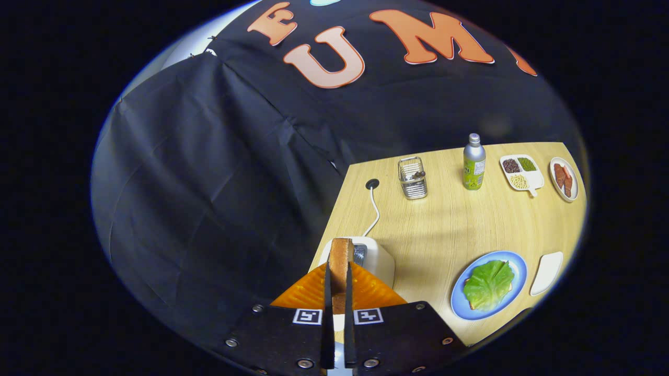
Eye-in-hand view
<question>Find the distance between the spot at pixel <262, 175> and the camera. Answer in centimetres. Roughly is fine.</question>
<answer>76 cm</answer>
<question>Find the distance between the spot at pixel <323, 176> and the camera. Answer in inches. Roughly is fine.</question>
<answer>39 in</answer>
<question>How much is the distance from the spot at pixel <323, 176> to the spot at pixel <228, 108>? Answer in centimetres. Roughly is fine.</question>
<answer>70 cm</answer>
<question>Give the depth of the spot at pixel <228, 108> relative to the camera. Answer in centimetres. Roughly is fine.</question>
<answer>59 cm</answer>
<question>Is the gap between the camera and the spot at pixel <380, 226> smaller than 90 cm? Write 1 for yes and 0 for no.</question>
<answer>1</answer>
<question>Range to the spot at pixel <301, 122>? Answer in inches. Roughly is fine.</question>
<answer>33 in</answer>
